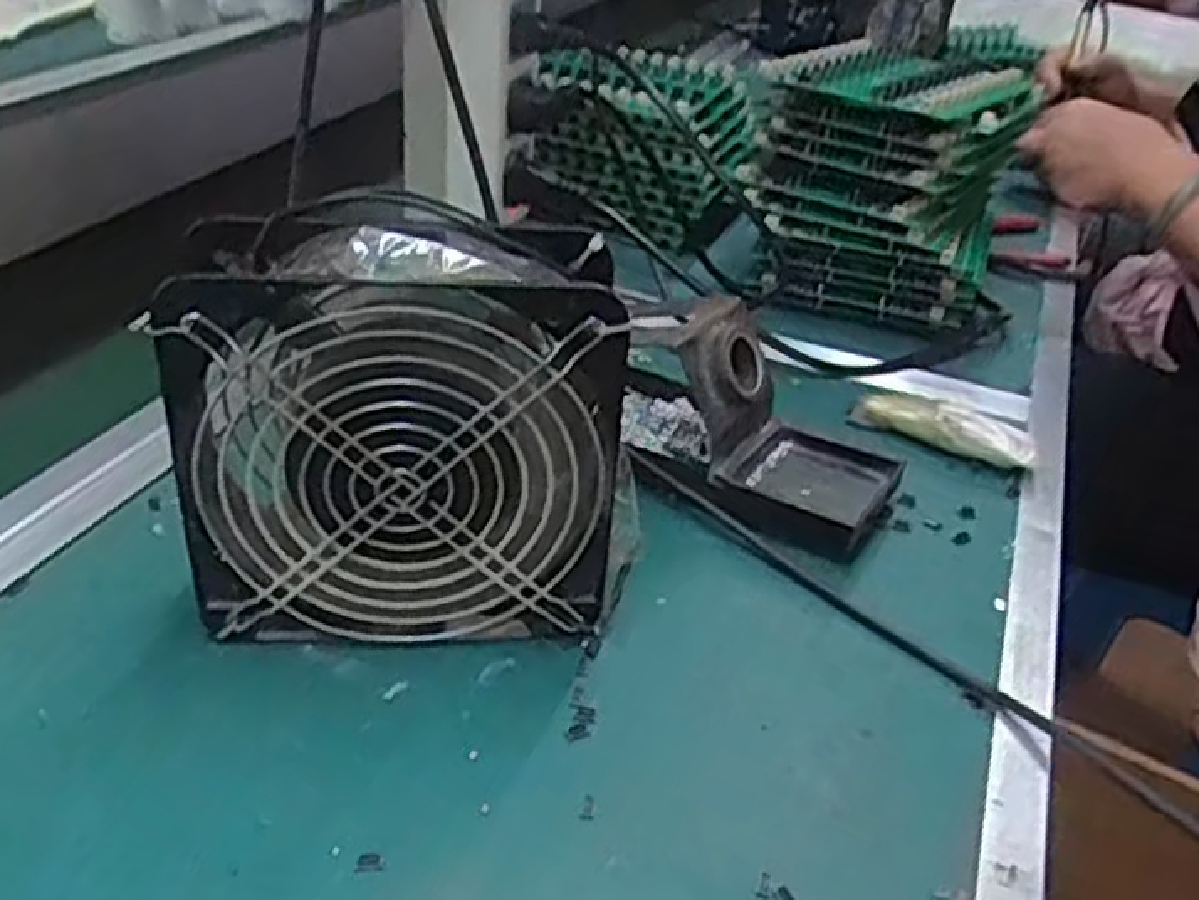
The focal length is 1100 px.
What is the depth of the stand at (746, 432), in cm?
51.4
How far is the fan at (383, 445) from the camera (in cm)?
39.9
